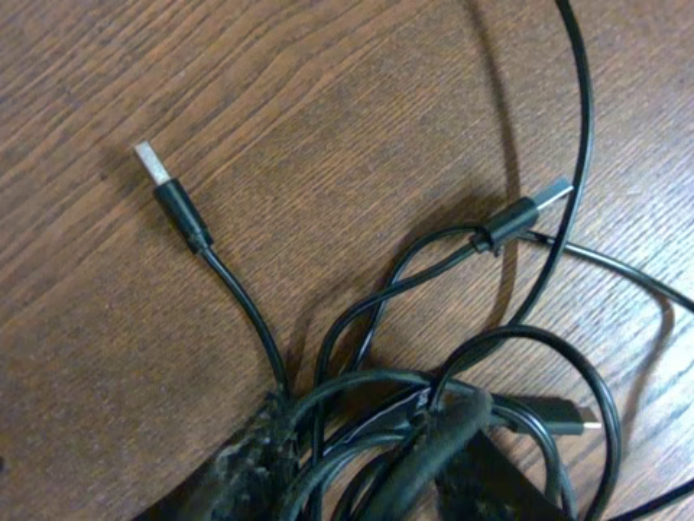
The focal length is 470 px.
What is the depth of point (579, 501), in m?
0.160
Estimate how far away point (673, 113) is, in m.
0.166
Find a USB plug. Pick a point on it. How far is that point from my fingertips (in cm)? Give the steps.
Where the fingertips would meet: pixel (366, 427), depth ≈ 9.5 cm
USB plug: pixel (155, 159), depth ≈ 14.6 cm
Forward = object depth − fingertip depth = 14.6 − 9.5 = 5.1 cm
Right of the fingertips ≈ -6.6 cm
Down from the fingertips ≈ -6.5 cm
Distance = √(forward² + right² + down²) = √(5.1² + (-6.6)² + (-6.5)²) = 10.6 cm
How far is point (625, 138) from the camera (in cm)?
16.4
